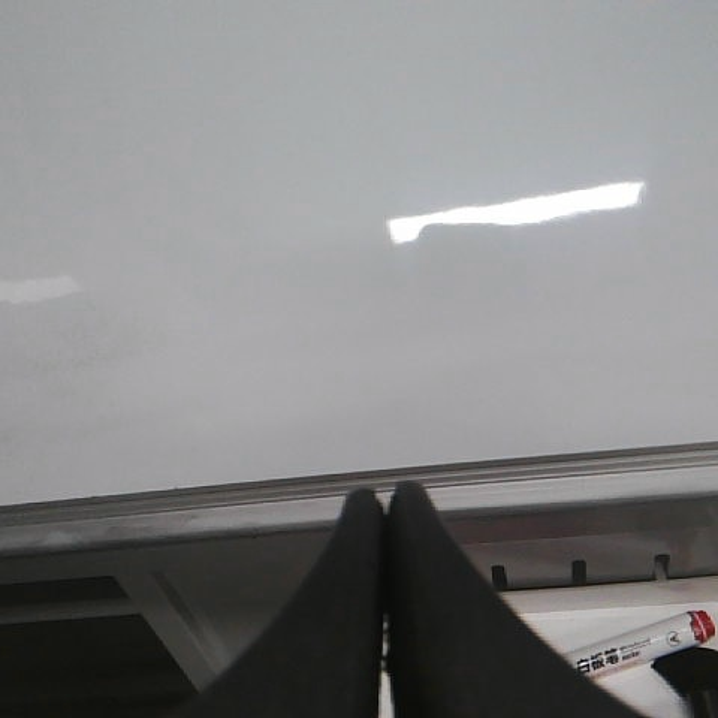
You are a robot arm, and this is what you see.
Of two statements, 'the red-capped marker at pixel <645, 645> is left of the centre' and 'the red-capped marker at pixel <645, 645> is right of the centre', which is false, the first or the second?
the first
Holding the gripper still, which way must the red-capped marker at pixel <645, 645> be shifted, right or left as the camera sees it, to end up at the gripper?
left
